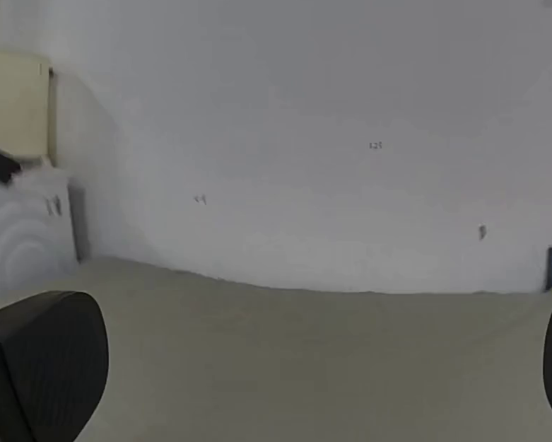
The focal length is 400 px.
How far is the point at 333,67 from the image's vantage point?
121.3cm

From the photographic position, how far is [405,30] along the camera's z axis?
1.105 m

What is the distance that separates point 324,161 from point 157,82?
0.734 metres

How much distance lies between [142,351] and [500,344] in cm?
83.4

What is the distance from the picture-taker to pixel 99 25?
60.35 inches

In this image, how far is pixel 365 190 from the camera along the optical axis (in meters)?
1.263

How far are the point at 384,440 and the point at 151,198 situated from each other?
1.250 metres

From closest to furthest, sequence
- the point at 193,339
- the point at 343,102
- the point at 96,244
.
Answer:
the point at 193,339 < the point at 343,102 < the point at 96,244

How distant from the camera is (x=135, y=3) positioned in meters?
1.441

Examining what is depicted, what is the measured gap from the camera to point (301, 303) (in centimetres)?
122.0

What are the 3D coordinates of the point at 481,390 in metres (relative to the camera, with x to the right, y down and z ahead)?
(0.381, 0.356, 0.694)

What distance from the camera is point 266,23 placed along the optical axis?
1.261 metres

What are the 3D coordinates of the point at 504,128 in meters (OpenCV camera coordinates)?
(0.699, -0.253, 1.067)

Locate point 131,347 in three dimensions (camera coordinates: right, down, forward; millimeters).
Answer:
(-354, 326, 949)

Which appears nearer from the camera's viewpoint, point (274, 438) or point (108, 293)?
point (274, 438)

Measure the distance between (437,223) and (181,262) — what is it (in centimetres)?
95.7

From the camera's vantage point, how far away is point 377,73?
116.9 centimetres

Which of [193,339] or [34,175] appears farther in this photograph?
[34,175]

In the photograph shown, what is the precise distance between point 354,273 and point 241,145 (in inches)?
22.96

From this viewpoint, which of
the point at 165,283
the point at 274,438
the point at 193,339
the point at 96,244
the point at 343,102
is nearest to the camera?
the point at 274,438

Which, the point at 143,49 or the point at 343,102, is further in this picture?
the point at 143,49

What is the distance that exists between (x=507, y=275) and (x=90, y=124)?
1735mm

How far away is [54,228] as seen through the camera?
1.523m
